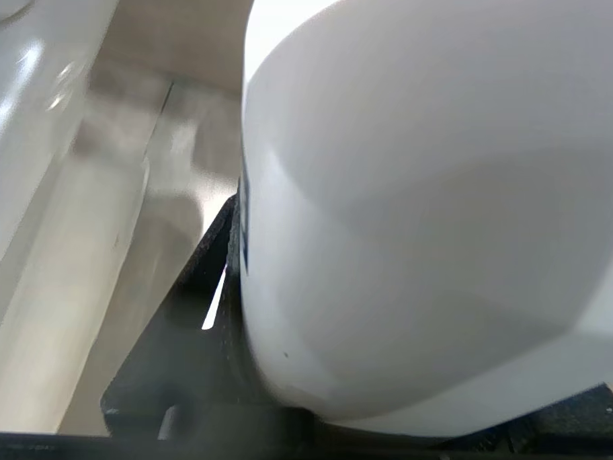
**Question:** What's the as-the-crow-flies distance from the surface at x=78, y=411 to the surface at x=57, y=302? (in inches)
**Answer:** 6.7

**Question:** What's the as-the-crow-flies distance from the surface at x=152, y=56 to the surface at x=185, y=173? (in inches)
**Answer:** 7.2

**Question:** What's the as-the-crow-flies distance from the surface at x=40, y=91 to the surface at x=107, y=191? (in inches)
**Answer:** 13.5

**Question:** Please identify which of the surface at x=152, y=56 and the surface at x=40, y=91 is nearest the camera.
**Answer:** surface at x=40, y=91

